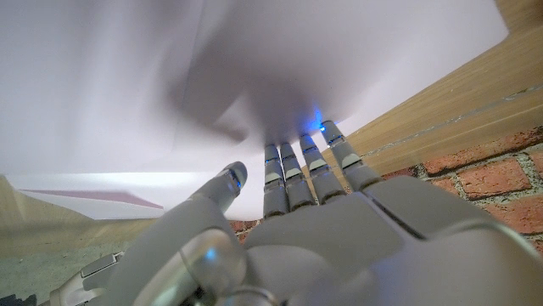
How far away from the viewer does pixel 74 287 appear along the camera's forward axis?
303mm

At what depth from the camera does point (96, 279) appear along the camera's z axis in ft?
1.04

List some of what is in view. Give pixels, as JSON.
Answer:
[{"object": "file", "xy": [170, 85]}]

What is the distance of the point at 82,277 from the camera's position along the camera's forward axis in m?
0.32
